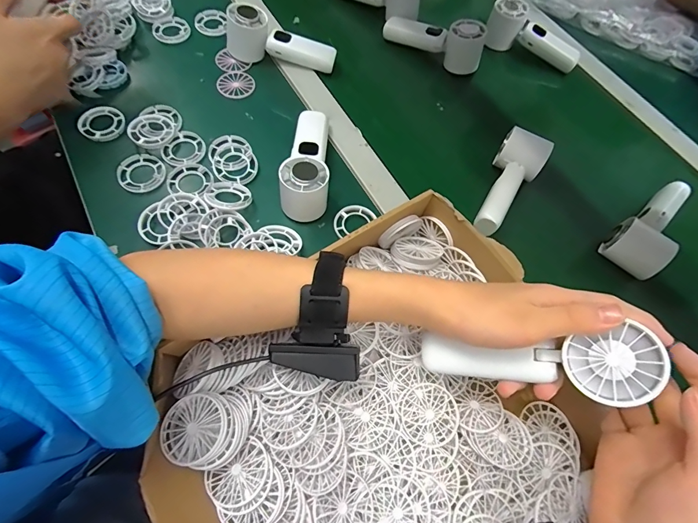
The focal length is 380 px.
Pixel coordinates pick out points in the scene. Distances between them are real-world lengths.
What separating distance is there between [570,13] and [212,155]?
2.226 feet

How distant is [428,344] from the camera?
30.5cm

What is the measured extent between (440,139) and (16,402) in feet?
2.42

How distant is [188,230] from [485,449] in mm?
362

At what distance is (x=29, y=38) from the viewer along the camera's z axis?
38.1 centimetres

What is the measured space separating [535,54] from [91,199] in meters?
0.71

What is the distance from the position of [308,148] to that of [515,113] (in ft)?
1.51

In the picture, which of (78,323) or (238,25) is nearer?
(78,323)

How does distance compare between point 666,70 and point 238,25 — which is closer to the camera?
point 238,25

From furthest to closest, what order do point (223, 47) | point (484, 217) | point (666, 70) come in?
point (666, 70) → point (223, 47) → point (484, 217)

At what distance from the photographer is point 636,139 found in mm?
646

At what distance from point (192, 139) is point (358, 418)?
38.9 cm

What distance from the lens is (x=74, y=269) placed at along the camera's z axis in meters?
0.21

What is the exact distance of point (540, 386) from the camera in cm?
26.9

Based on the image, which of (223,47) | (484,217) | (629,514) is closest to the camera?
(629,514)

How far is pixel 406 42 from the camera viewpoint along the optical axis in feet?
1.97

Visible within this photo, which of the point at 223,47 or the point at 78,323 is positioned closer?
the point at 78,323

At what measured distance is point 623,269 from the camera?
45.4cm

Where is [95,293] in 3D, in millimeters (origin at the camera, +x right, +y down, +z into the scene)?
(-149, 19, 221)

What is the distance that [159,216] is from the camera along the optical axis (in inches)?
16.29

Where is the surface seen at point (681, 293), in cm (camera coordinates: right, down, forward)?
(70.7, 6.7, 80.0)

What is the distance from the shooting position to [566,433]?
0.35m

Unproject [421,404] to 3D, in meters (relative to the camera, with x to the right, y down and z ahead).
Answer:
(0.064, 0.127, 0.333)
